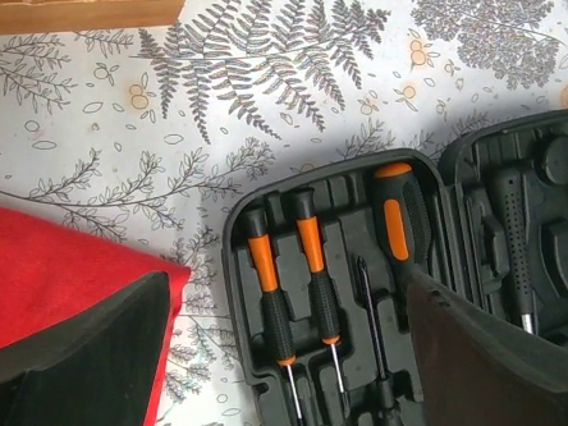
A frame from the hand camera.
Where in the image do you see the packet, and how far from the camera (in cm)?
There isn't a packet in this view.
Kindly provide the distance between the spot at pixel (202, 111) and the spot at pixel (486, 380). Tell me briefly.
Estimated: 23.3 cm.
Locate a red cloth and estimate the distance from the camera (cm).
(1, 276), 24.4 cm
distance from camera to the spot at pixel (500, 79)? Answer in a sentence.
The depth is 34.9 cm.
